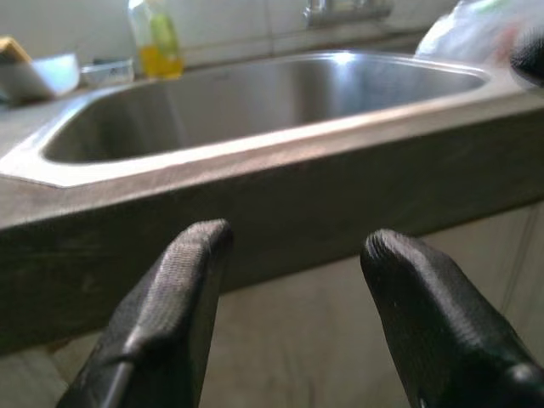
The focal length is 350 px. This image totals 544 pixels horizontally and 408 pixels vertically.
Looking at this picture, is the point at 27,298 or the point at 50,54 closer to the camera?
the point at 27,298

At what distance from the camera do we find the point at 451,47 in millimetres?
412

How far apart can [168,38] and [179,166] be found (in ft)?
1.53

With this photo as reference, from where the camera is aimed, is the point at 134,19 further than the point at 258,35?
No

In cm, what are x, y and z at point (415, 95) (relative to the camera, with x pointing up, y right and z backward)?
(14.4, 18.9, -45.4)

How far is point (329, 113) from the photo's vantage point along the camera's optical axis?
632 millimetres

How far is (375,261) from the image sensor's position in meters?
0.09

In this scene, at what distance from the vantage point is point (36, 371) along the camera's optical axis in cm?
22.8

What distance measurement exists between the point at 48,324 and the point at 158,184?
0.10 m

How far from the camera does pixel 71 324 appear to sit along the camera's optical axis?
200 millimetres

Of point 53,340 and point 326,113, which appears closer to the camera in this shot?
point 53,340

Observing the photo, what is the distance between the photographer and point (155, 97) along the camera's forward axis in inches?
23.18

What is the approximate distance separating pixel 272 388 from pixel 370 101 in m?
0.44

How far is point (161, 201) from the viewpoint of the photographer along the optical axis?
0.570 ft

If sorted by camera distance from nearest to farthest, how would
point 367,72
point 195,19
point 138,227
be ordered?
1. point 138,227
2. point 367,72
3. point 195,19

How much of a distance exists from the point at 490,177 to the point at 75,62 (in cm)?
60.6

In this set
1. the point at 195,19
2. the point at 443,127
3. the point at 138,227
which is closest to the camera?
the point at 138,227

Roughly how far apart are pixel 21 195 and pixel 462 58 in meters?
0.46

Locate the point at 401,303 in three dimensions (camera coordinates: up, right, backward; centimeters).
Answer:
(-2.3, 3.0, -7.9)

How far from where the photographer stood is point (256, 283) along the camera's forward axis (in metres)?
0.22

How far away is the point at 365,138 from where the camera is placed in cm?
20.3

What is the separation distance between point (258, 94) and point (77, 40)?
327mm

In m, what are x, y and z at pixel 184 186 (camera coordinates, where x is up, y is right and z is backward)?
(0.009, -0.045, -0.176)
